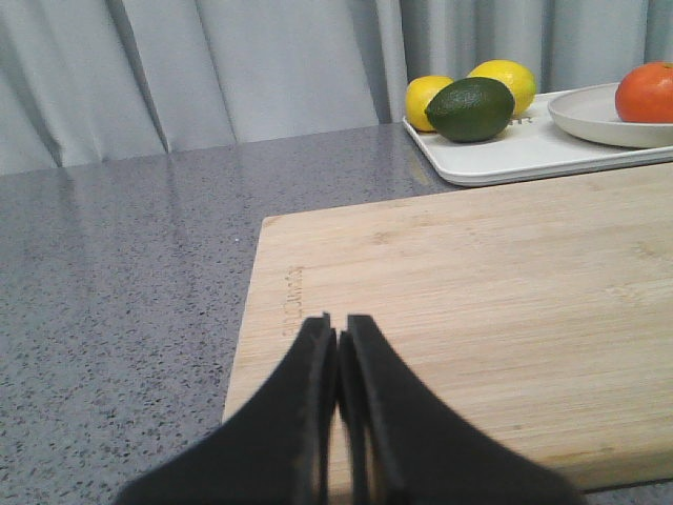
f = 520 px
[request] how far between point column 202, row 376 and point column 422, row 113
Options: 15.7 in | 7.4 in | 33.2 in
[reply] 15.7 in
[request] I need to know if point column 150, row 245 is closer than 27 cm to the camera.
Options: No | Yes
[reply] No
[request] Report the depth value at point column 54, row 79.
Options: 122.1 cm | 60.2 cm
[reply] 60.2 cm
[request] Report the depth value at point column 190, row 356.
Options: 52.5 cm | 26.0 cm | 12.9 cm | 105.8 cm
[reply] 26.0 cm
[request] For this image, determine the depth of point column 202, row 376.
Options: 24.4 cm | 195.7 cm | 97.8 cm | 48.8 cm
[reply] 24.4 cm
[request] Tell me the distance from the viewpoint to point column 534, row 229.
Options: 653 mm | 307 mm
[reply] 307 mm
